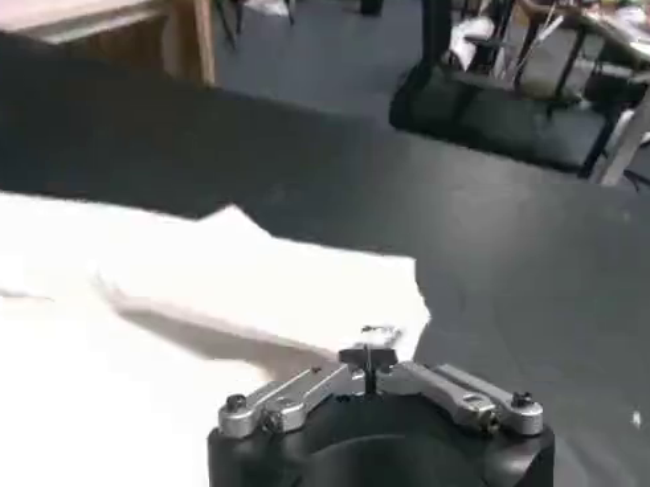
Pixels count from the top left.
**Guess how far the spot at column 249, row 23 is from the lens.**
405.5 cm

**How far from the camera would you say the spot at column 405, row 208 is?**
43.4 cm

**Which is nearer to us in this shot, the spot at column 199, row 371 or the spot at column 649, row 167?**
The spot at column 199, row 371

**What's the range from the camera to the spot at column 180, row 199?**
40.7 cm

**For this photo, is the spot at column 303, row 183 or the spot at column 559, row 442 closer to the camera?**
The spot at column 559, row 442

